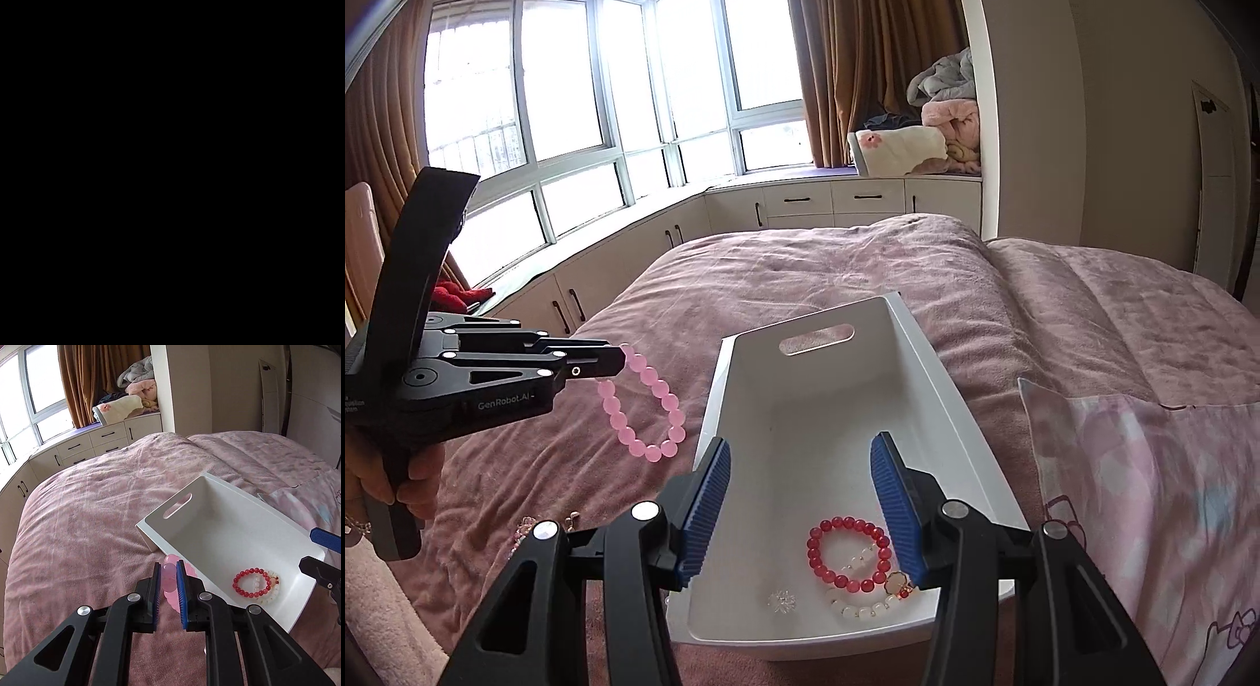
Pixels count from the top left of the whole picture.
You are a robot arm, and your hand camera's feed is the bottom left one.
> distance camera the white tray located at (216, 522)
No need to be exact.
About 0.36 metres
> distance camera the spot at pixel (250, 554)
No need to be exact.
About 0.30 metres
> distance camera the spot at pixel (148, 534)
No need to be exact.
About 0.26 metres
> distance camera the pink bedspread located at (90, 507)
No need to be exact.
About 0.43 metres
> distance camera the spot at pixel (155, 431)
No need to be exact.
About 1.50 metres
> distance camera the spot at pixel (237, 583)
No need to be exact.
About 0.26 metres
